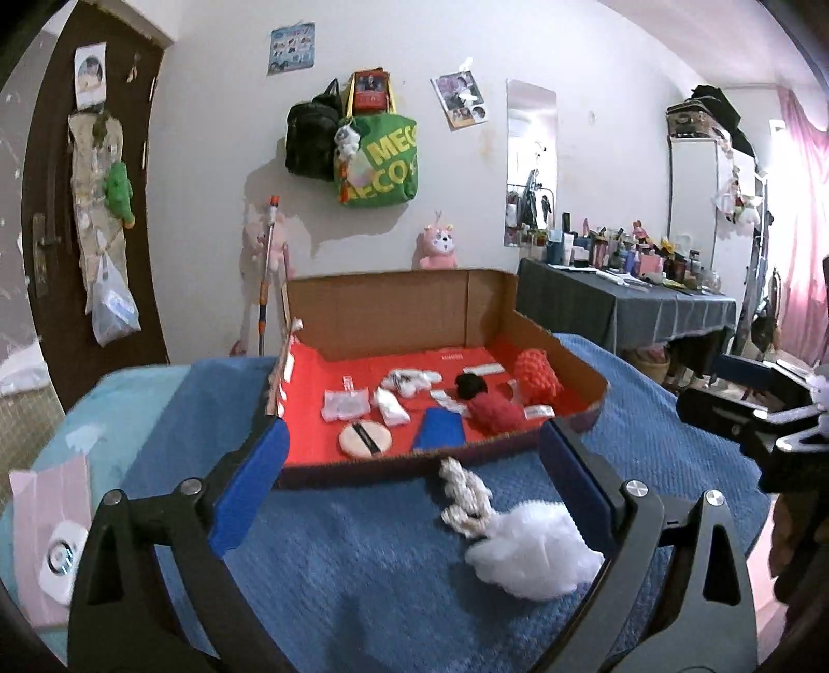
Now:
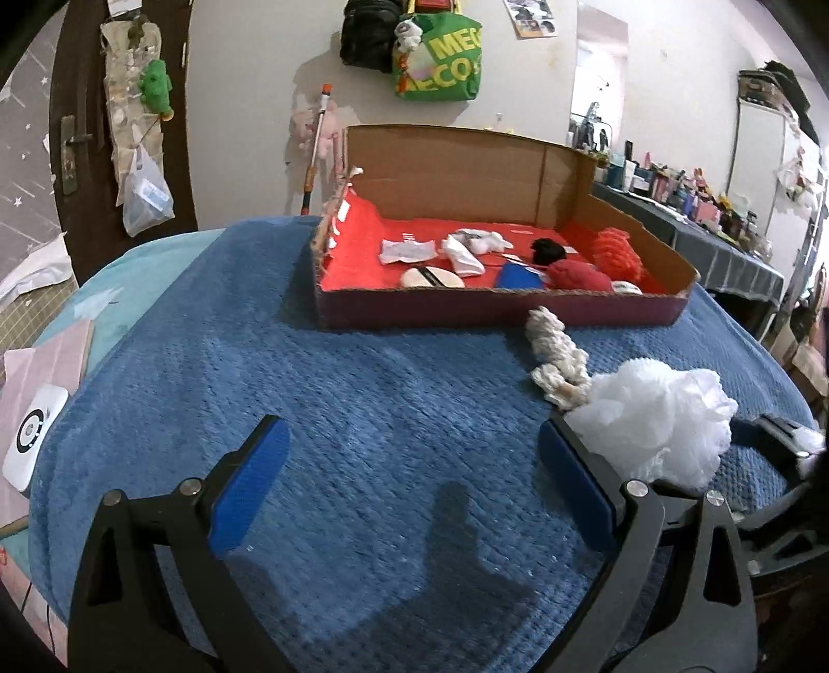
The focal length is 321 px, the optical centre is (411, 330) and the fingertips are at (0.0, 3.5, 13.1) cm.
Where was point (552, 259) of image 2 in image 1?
[473, 393]
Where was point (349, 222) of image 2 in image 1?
[294, 379]
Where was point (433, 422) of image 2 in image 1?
[367, 558]
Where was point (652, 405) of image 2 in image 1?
[531, 547]
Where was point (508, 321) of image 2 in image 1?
[426, 468]
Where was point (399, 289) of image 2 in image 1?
[335, 461]
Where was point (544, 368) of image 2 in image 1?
[451, 510]
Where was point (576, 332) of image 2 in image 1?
[491, 463]
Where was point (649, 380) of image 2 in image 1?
[531, 526]
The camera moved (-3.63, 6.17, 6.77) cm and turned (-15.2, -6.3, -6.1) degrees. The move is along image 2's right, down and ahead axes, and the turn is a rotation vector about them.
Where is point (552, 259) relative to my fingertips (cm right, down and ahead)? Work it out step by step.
Same point in image 1: (473, 393)
Lens distortion: too large to triangulate
Estimated depth ≈ 31.8 cm
Right of the camera ≈ 15.3 cm
Down from the camera ≈ -7.8 cm
From the fingertips = (right, down, depth) - fingertips = (15.3, -7.8, 31.8) - (0.0, 3.5, 13.1) = (15.3, -11.3, 18.7) cm
Between the fingers? no
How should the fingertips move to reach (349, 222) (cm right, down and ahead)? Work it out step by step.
Same point in image 1: (294, 379)
Lens distortion: too large to triangulate
Estimated depth ≈ 32.7 cm
Right of the camera ≈ -6.7 cm
Down from the camera ≈ -11.6 cm
From the fingertips = (right, down, depth) - fingertips = (-6.7, -11.6, 32.7) - (0.0, 3.5, 13.1) = (-6.7, -15.1, 19.6) cm
Between the fingers? no
